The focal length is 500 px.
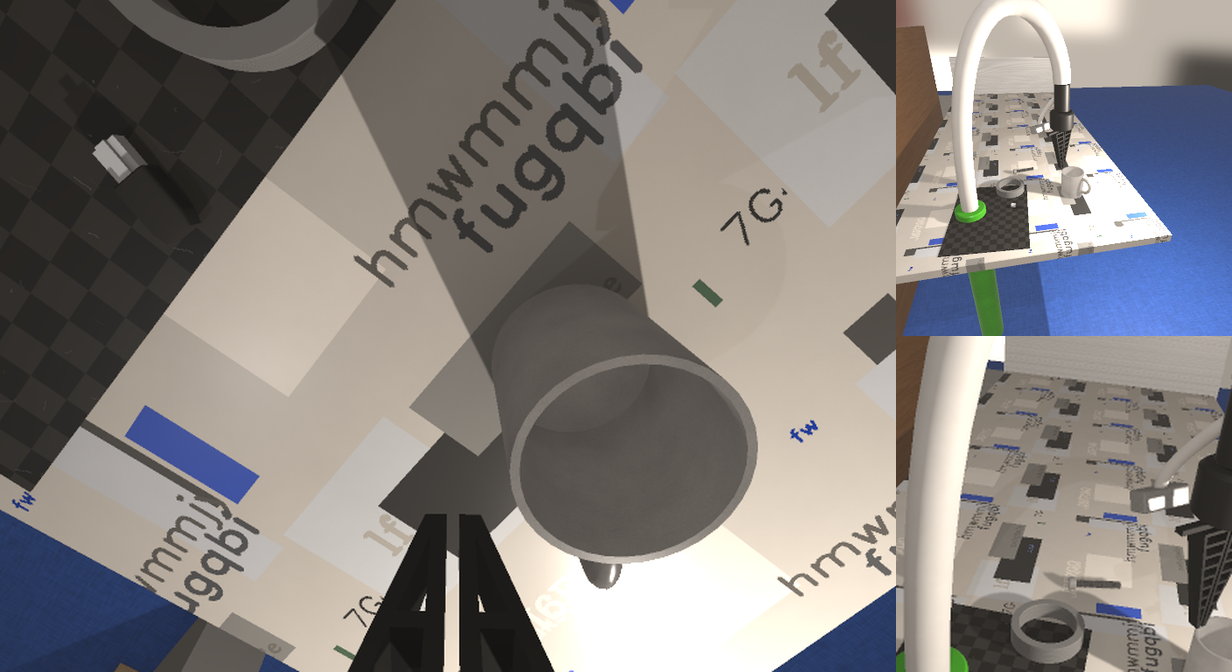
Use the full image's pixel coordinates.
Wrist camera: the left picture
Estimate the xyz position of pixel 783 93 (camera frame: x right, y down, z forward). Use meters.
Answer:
(0.130, -0.094, 0.193)

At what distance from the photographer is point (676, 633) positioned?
28.8 centimetres

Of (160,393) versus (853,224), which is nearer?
(853,224)

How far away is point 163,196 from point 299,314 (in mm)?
70

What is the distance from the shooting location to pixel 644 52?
18.9cm

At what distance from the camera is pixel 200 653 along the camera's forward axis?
94.3 cm

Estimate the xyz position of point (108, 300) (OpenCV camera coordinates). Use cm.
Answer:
(-15.3, -1.6, 22.4)

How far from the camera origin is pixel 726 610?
282 millimetres

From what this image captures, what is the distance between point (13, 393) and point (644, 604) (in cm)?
34.8

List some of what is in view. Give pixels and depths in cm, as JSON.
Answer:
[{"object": "mug", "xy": [615, 431], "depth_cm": 22.9}]

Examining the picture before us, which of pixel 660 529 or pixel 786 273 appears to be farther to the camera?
pixel 786 273

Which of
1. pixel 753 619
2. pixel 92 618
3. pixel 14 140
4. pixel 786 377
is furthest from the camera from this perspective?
pixel 92 618

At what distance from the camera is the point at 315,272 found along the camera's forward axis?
220mm

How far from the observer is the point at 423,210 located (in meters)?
0.210

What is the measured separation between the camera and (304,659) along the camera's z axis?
30.0cm

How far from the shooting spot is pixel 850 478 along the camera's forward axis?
0.251 metres

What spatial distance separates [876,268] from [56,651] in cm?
168.0

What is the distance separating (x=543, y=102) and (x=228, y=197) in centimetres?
13.4
